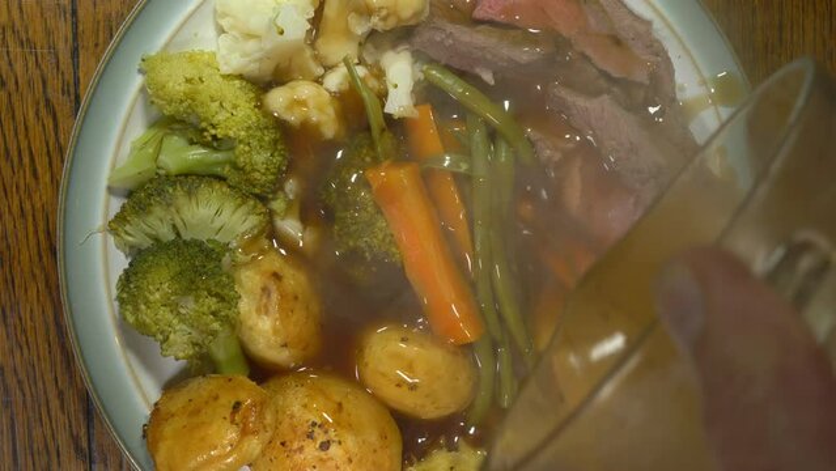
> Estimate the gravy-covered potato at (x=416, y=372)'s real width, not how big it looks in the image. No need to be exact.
0.03 meters.
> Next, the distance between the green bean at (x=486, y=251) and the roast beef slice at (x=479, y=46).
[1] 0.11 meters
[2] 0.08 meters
2
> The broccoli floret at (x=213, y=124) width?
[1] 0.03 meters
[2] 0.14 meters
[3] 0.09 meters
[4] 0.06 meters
4
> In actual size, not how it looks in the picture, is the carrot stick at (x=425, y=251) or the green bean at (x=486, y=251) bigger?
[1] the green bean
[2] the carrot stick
1
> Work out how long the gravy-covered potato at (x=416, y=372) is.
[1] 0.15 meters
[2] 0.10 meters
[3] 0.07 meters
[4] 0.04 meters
4
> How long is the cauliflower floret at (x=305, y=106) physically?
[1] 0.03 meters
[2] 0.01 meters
1
